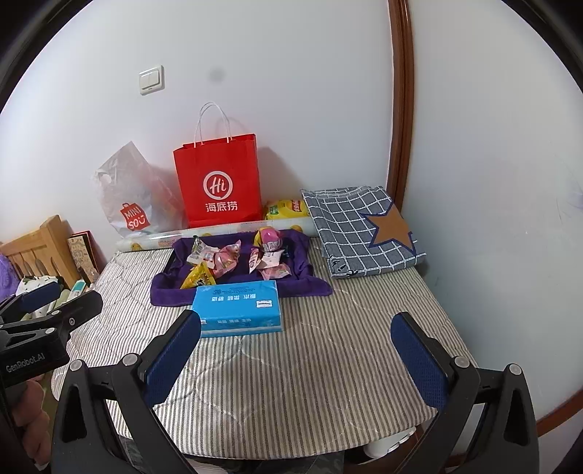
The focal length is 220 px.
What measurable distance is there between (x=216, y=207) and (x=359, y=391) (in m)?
0.565

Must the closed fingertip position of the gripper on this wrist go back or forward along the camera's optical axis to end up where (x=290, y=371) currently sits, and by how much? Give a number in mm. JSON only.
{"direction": "forward", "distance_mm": 188}

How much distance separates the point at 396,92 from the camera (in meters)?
0.543

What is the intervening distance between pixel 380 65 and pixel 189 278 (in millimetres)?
823

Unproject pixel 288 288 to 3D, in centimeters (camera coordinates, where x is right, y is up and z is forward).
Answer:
(-1.5, -8.0, 43.8)

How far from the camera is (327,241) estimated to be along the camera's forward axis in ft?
1.700

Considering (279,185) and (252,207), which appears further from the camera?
(279,185)

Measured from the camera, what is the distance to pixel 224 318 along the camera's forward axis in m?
0.338

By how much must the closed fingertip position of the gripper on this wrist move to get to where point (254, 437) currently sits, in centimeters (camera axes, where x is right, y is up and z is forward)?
(-5.9, -22.5, 9.6)

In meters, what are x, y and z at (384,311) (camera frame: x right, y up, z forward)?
(0.178, -0.126, 0.415)

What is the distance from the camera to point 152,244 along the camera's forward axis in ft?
1.865

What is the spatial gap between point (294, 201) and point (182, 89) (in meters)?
0.522

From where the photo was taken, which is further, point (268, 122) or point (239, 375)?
point (268, 122)

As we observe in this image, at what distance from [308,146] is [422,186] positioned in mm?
379

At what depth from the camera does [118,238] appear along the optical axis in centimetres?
71.6

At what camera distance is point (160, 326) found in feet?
1.230

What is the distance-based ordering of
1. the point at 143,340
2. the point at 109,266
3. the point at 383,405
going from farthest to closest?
the point at 109,266
the point at 143,340
the point at 383,405

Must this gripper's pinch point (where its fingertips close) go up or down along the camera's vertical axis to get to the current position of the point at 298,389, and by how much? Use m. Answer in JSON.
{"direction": "down", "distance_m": 0.177}

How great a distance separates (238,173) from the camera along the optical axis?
0.553 metres

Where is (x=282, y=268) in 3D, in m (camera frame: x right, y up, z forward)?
(-0.030, -0.043, 0.483)

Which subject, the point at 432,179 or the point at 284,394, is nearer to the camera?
the point at 284,394

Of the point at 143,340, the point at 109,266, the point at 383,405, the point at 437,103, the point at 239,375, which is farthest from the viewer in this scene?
the point at 109,266

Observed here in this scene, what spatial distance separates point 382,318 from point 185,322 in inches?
15.38

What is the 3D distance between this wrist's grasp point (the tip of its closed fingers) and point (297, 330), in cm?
27.8

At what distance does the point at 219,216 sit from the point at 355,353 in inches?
19.93

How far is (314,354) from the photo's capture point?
34.3cm

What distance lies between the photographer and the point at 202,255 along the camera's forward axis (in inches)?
18.86
